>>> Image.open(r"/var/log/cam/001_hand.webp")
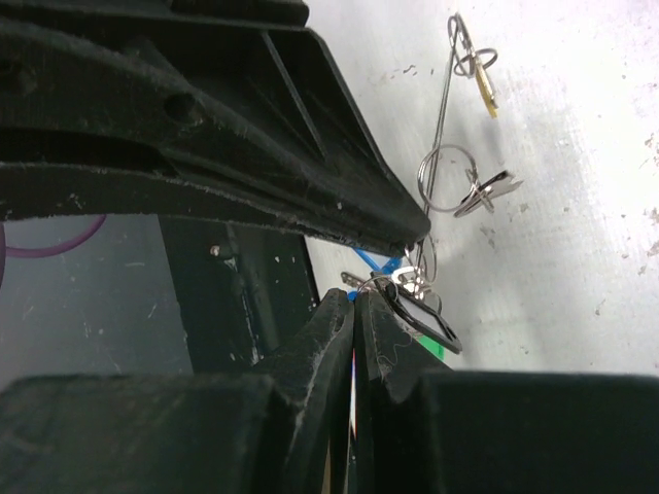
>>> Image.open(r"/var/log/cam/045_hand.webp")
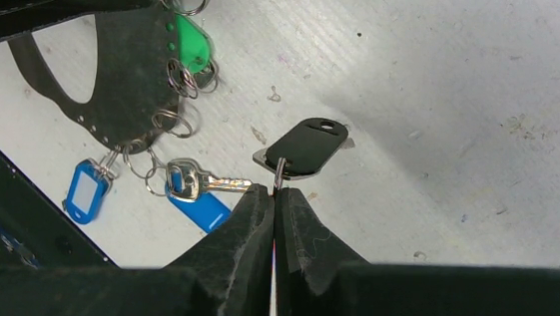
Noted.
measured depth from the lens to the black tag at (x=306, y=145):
16.5 centimeters
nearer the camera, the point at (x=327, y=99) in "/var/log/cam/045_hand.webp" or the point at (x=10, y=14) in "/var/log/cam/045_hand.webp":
The point at (x=10, y=14) in "/var/log/cam/045_hand.webp"
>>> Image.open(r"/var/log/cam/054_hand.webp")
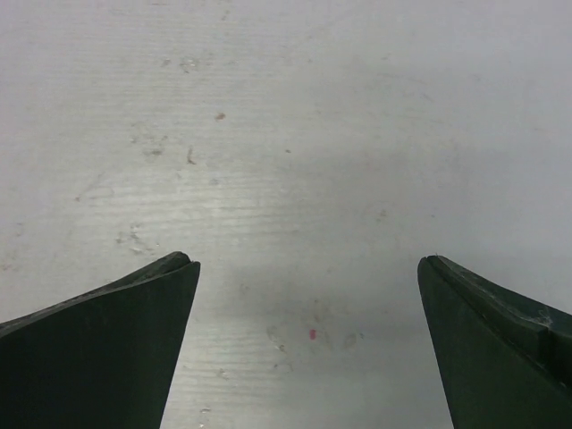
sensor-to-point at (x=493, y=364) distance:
8.6 centimeters
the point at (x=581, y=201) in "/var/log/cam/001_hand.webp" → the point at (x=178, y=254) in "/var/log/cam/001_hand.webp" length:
30.9 centimeters
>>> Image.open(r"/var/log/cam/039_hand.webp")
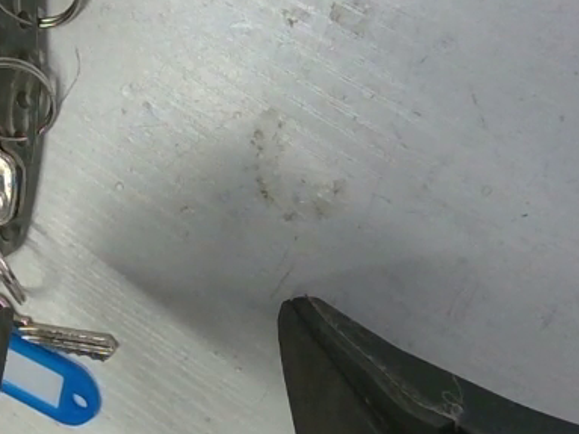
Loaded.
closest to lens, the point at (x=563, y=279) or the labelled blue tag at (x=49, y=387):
The point at (x=563, y=279)
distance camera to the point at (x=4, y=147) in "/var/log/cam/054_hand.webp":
22.8 centimeters
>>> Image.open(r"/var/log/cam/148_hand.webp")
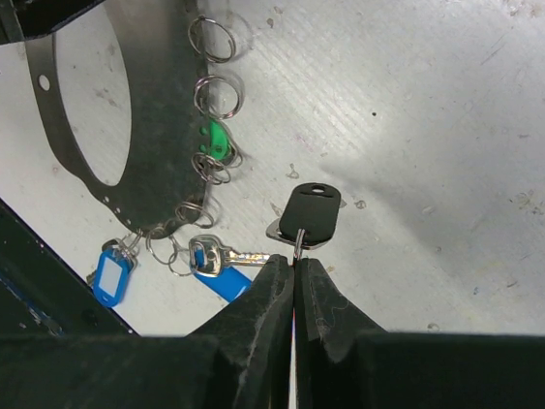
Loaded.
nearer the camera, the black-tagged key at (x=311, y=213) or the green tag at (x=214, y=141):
The black-tagged key
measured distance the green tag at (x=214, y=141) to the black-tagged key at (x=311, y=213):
8.3 centimeters
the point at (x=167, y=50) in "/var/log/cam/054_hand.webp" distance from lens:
22.8 centimeters
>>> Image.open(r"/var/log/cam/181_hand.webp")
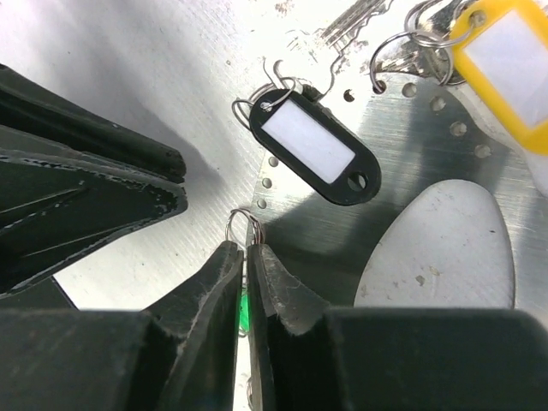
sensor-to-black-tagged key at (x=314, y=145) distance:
12.5 centimeters
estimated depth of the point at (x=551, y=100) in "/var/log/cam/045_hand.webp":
17.3 centimeters
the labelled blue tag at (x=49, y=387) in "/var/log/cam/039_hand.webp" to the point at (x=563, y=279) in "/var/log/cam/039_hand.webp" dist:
13.6 centimeters
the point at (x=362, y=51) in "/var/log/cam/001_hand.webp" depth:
30.5 centimeters
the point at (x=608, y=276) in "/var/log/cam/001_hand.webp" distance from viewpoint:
23.6 centimeters
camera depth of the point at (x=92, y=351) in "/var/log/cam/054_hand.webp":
8.4 centimeters
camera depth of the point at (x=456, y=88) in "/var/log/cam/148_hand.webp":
17.2 centimeters
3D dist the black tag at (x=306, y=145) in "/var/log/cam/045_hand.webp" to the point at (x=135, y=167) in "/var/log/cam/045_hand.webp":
13.6 centimeters
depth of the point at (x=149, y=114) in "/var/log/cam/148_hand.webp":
23.3 centimeters
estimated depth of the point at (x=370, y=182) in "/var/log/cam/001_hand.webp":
14.0 centimeters
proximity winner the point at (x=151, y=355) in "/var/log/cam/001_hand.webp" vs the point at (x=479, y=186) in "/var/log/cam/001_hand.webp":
The point at (x=479, y=186) in "/var/log/cam/001_hand.webp"
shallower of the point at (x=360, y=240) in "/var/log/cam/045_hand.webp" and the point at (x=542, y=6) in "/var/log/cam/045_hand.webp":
The point at (x=542, y=6) in "/var/log/cam/045_hand.webp"
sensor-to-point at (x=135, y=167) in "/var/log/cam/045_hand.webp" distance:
26.0 centimeters
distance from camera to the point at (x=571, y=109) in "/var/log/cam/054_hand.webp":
21.3 centimeters
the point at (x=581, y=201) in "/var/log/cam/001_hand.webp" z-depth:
24.1 centimeters
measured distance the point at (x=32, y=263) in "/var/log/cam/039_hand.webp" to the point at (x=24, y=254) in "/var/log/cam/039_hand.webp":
0.3 centimeters
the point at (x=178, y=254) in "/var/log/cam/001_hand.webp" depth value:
38.9 centimeters
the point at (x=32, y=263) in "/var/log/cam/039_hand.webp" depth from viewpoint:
17.2 centimeters
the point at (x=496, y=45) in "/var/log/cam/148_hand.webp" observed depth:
16.1 centimeters
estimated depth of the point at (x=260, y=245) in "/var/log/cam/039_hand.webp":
15.1 centimeters
